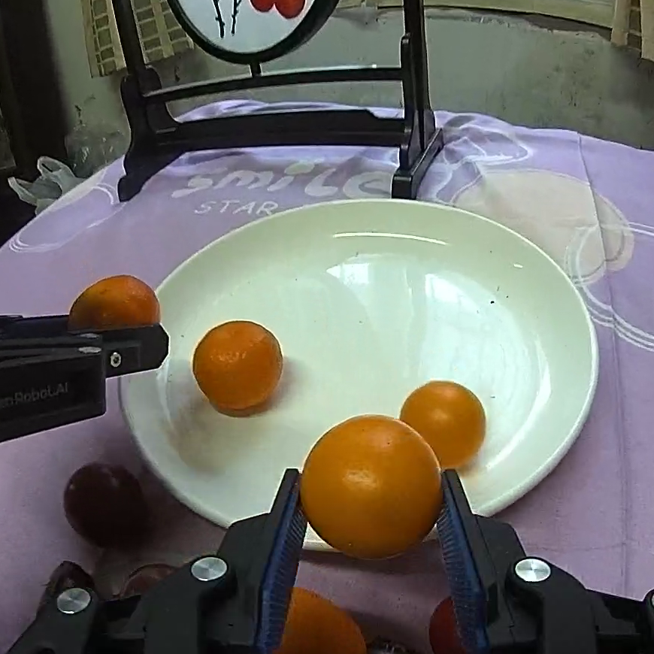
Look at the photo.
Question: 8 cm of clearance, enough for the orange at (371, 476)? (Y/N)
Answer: Y.

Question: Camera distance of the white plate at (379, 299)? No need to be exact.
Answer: 29 cm.

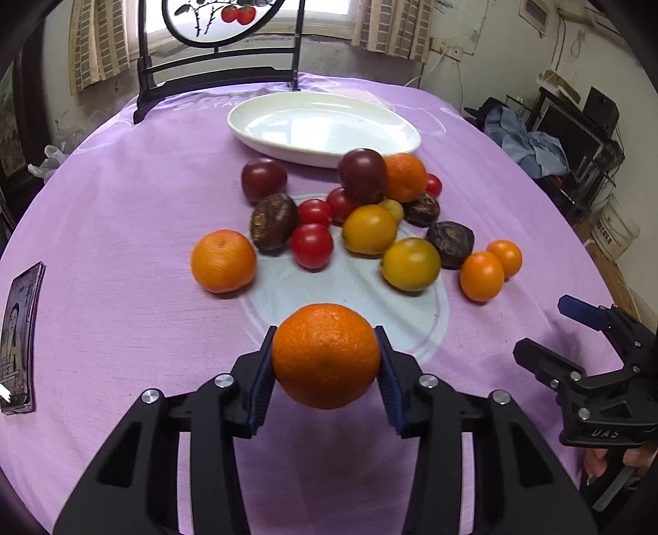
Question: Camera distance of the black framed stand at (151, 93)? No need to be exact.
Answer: 36 cm.

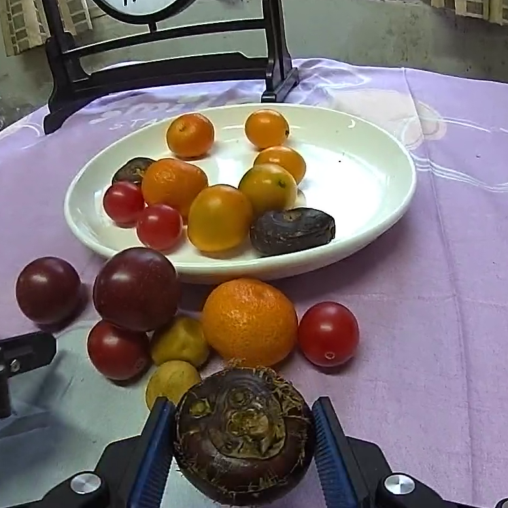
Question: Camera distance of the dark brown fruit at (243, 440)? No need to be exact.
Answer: 10 cm.

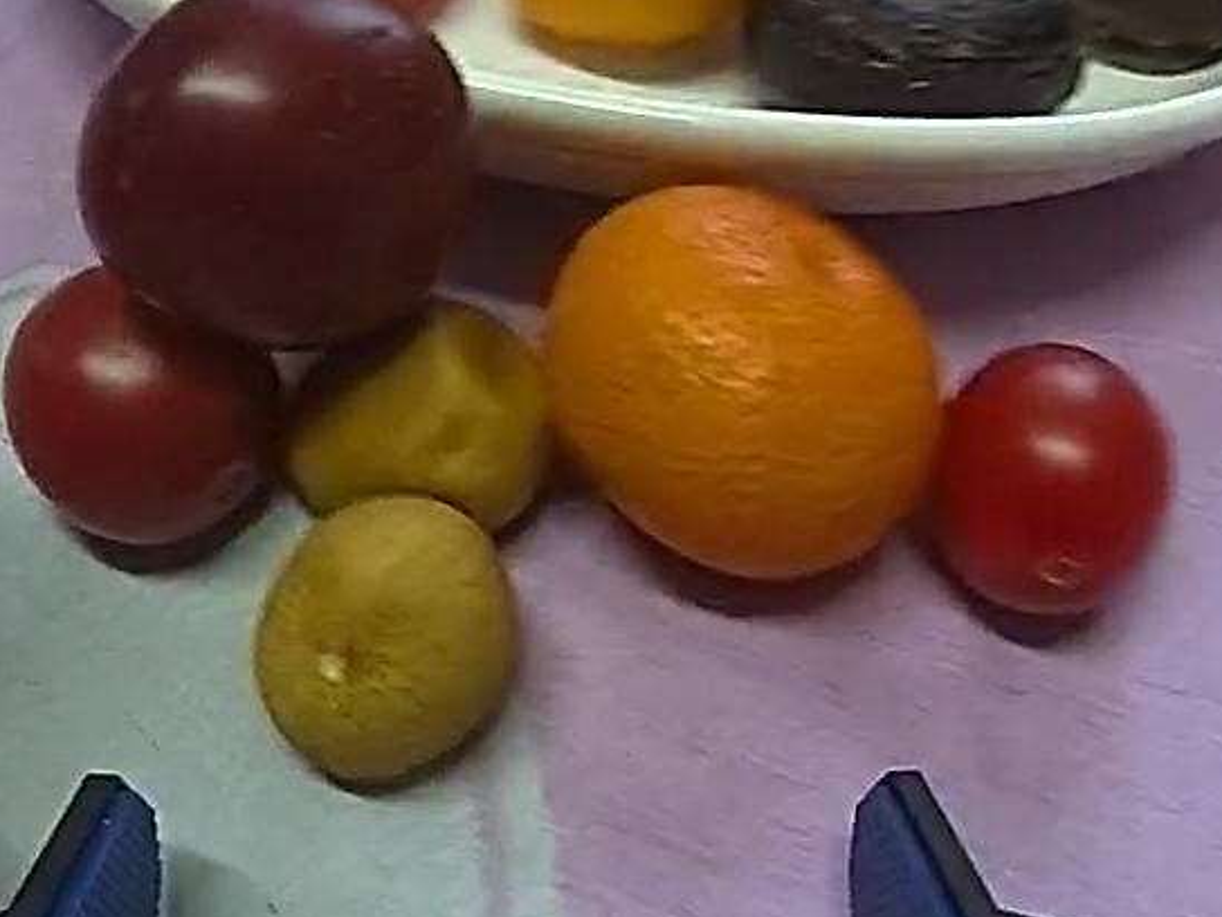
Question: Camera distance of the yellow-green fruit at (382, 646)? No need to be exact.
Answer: 13 cm.

